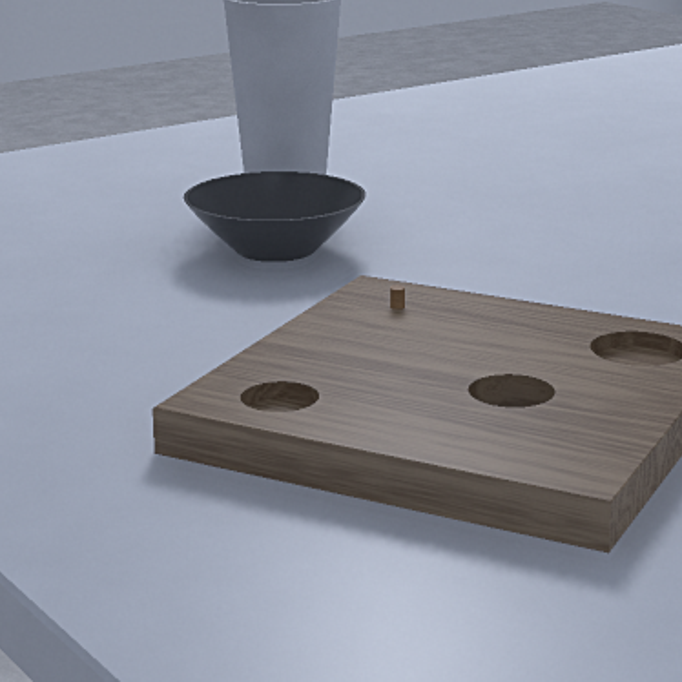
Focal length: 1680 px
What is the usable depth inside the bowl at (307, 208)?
23 millimeters
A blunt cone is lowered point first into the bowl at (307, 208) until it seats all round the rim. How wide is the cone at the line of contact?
91 millimeters
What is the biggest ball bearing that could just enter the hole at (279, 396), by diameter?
30 millimeters
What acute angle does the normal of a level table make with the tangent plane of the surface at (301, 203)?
43 deg
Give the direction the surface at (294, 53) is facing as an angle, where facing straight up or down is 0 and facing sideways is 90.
85 deg
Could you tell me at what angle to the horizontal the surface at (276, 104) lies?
85 deg
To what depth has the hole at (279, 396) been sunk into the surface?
7 millimeters
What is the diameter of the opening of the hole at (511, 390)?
34 millimeters
